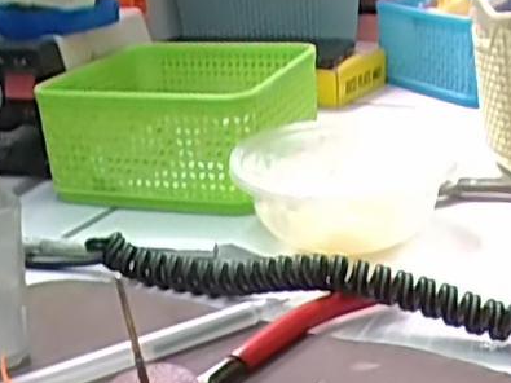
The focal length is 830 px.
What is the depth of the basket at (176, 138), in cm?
49.5
